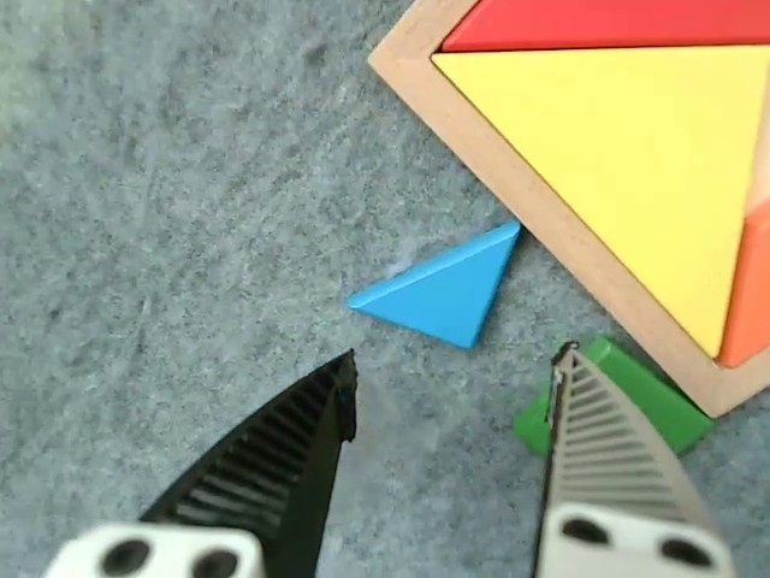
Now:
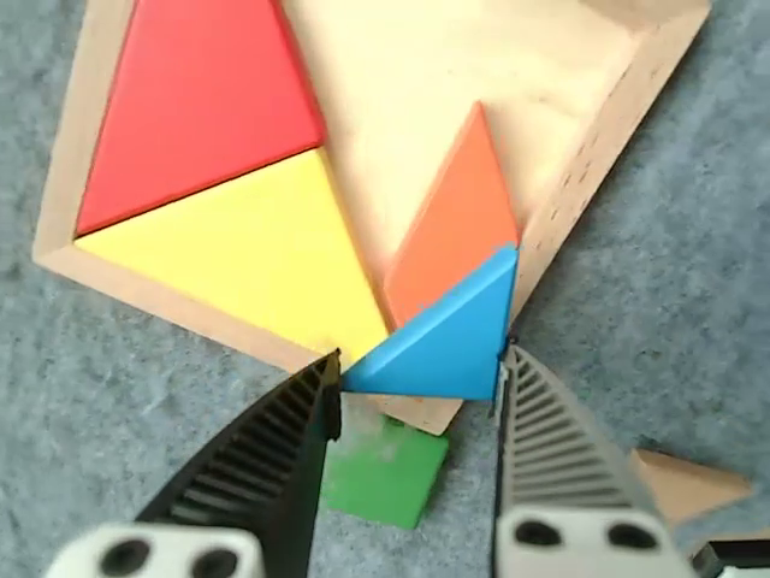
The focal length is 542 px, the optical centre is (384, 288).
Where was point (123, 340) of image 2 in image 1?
[395, 182]
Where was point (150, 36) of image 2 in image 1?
out of view
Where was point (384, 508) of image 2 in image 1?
hidden
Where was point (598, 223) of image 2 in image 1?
out of view
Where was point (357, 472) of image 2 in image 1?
hidden
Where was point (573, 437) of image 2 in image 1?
on the gripper
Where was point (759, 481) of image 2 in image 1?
out of view
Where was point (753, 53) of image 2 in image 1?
out of view
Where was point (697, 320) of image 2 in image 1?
out of view
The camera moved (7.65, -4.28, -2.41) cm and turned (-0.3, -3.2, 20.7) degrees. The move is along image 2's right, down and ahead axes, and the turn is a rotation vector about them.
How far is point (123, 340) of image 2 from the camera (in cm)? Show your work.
Match in image 1: (395, 182)
Lens distortion: small
Corrected for the turn = (395, 182) rotated by (0.3, 3.2, -20.7) degrees = (386, 177)
Parallax in x = 386 - 123 = 263 px
Pixels from centre = 386 - 384 = 2 px
Depth = (focal length * move right - pixels from centre * move ahead) / parallax = (542 * 7.65 - 2 * (-2.41)) / 263 = (4146.3 - (-4.82)) / 263 = 4151.12 / 263 = 15.8 cm
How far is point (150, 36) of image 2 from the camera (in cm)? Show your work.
Match in image 1: out of view, so can't triangulate
Estimated depth ≈ 11.9 cm
